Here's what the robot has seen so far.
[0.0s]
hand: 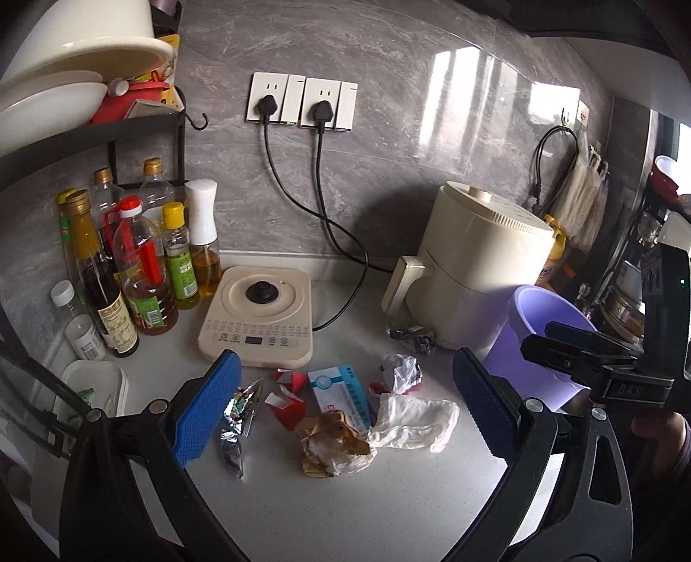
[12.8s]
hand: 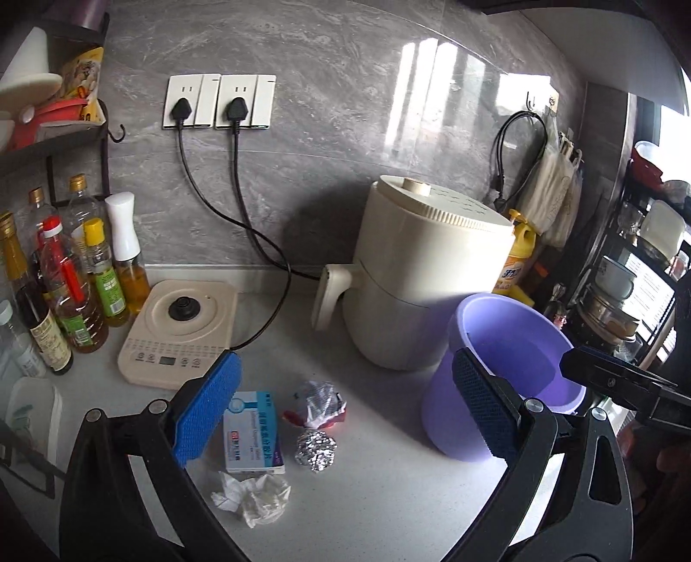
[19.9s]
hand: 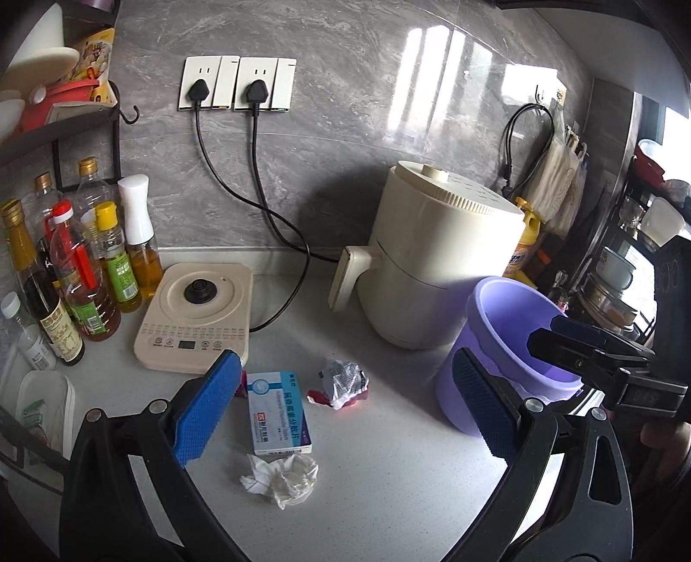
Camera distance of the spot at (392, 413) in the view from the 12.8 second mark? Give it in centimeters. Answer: 32.9 cm
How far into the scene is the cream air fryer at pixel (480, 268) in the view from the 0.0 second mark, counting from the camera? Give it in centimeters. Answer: 34.9 cm
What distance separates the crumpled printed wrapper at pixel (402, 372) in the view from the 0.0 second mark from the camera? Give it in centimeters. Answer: 32.4 cm
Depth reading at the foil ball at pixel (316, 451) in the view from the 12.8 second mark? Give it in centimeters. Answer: 23.7 cm
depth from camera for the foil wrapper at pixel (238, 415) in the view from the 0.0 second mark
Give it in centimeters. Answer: 24.7 cm
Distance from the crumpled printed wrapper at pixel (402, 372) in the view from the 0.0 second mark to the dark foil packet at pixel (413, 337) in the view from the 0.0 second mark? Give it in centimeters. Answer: 9.2 cm
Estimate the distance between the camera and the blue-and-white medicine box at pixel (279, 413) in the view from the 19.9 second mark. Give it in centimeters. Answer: 26.9 cm
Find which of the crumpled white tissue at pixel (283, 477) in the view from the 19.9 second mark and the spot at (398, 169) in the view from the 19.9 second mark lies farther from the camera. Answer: the spot at (398, 169) in the view from the 19.9 second mark
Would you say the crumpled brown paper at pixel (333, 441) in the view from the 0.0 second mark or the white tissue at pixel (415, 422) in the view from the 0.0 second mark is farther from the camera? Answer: the white tissue
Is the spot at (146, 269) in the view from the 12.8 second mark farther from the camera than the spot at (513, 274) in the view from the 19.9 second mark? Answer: no
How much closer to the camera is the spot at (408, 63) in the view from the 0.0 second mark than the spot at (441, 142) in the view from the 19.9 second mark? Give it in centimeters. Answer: 10.0 cm
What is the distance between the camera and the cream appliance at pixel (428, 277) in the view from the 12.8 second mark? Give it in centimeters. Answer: 30.3 cm
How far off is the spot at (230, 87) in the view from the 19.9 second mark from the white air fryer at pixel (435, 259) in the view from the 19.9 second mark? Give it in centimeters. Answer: 38.1 cm
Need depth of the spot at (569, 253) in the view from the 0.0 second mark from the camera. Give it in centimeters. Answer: 63.2 cm
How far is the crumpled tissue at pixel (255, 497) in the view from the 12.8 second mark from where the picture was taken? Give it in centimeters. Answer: 18.9 cm
